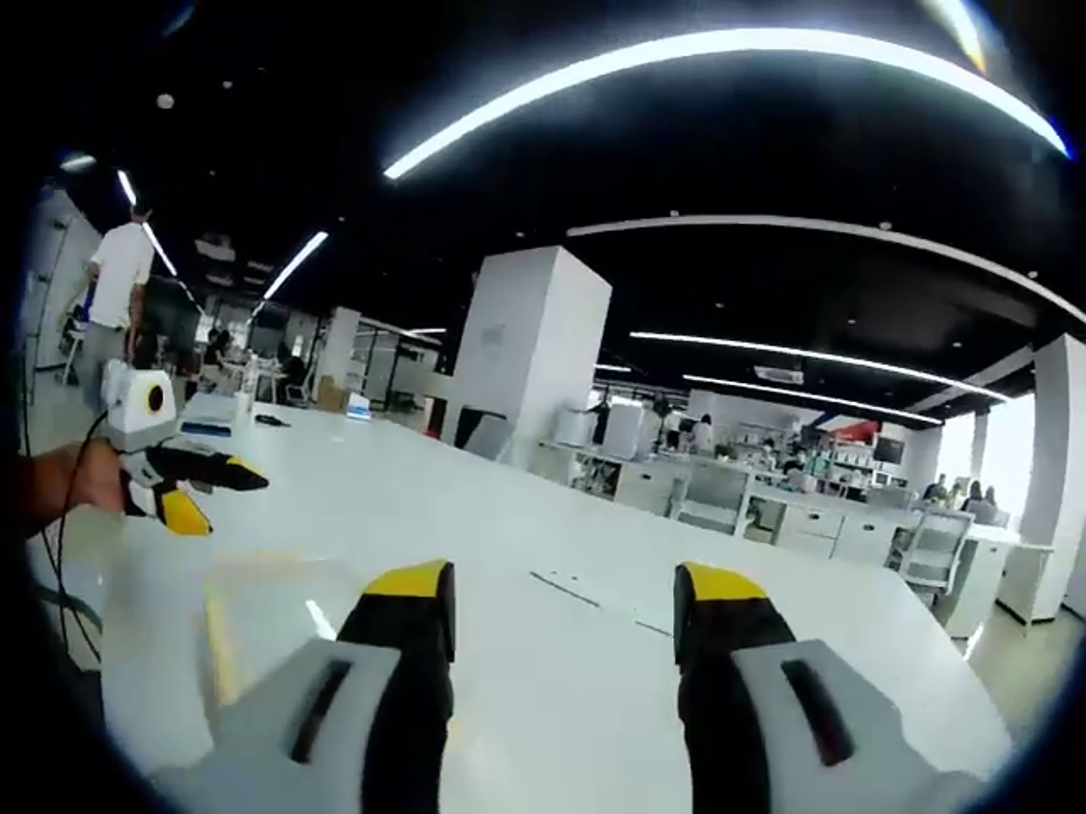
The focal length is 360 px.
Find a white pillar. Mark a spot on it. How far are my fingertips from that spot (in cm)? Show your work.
Where the fingertips would meet: pixel (591, 559), depth ~ 12.8 cm
White pillar: pixel (533, 331), depth ~ 317.2 cm
Forward = object depth - fingertip depth = 317.2 - 12.8 = 304.4 cm
Right of the fingertips ~ -26.6 cm
Down from the fingertips ~ -79.8 cm
Straight-line distance = sqrt(forward**2 + right**2 + down**2) = sqrt(304.4**2 + (-26.6)**2 + (-79.8)**2) = 315.8 cm
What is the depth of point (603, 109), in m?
1.631
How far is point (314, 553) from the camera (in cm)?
36.3
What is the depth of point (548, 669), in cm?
28.4
